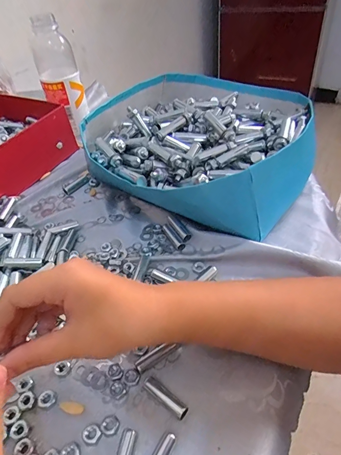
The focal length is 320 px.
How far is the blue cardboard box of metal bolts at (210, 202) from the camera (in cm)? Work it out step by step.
Endpoints: (88, 114), (309, 178)
True size ≈ 31.9 cm
Size in the image = √((309 - 88)² + (178 - 114)²) = 230 px
Distance = focal length × true size / size in the image = 320 × 31.9 / 230 = 44.4 cm
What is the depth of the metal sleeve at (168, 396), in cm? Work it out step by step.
Endpoints: (146, 379), (185, 415)
True size ≈ 4.2 cm
Size in the image = √((185 - 146)² + (415 - 379)²) = 53 px
Distance = focal length × true size / size in the image = 320 × 4.2 / 53 = 25.4 cm
